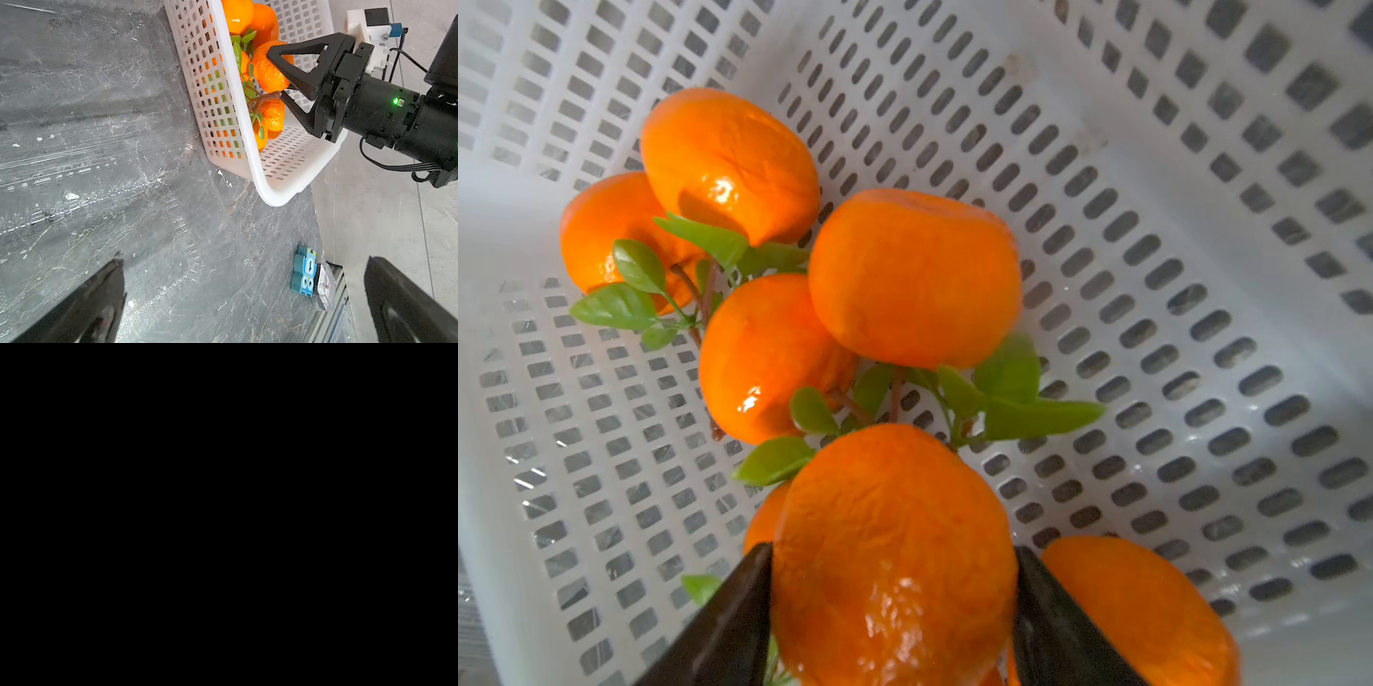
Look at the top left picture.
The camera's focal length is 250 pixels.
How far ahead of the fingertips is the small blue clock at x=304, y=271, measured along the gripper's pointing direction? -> 8.5 in
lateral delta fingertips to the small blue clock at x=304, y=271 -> 3.8 in to the right
